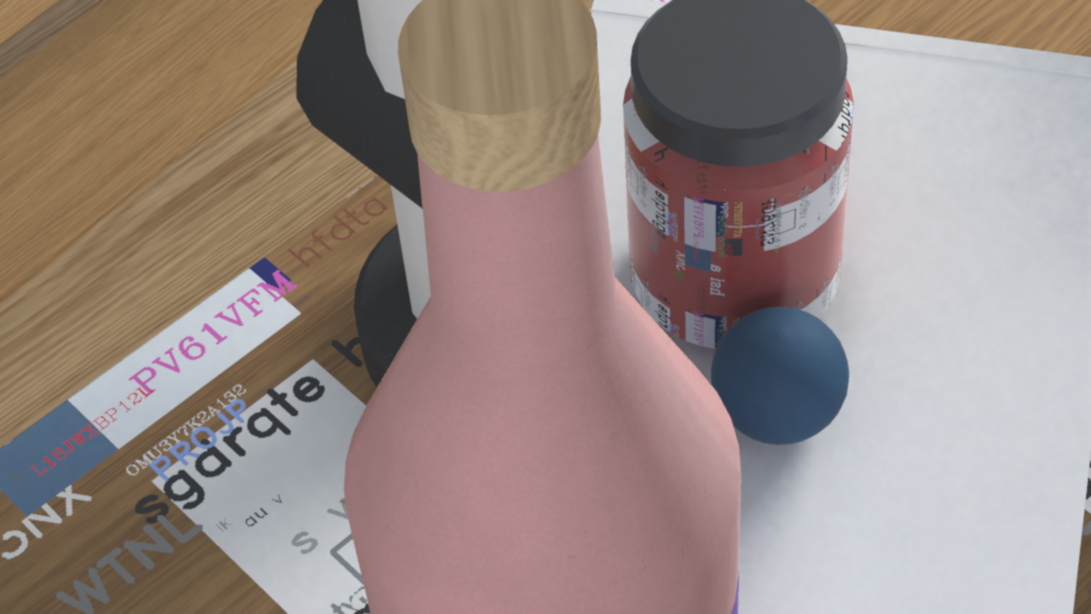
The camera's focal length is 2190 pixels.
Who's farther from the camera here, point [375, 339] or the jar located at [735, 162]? point [375, 339]
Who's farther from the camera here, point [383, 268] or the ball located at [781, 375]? point [383, 268]
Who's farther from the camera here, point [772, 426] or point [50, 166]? point [50, 166]
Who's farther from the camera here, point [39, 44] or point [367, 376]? point [39, 44]
